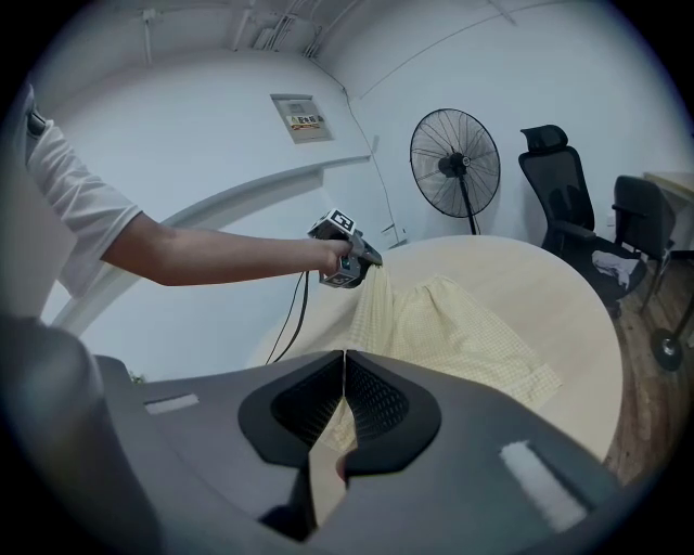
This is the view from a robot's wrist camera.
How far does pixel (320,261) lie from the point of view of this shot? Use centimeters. 31.2 centimeters
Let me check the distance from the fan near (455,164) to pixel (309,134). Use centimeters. 113.0 centimeters
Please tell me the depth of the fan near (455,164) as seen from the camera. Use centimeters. 88.3 centimeters
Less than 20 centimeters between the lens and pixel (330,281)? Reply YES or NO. NO
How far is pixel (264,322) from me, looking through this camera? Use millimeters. 995 millimeters
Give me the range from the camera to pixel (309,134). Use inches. 42.6 inches
